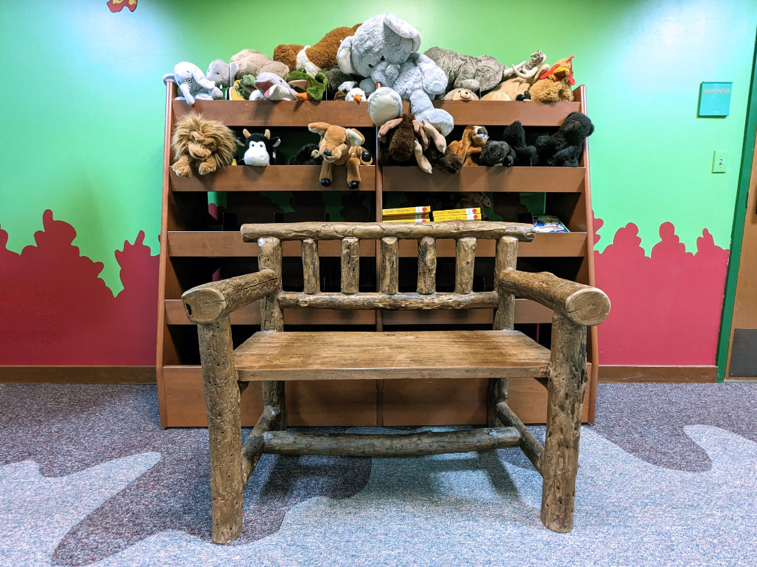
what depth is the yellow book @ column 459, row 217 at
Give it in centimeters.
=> 185.2 centimeters
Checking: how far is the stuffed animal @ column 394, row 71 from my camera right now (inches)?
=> 72.2 inches
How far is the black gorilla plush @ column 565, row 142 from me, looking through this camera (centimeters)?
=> 185.2 centimeters
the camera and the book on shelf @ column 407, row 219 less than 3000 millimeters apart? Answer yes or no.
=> Yes
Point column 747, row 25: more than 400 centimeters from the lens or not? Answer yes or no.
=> No
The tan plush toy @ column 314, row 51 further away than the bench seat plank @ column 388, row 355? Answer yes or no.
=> Yes
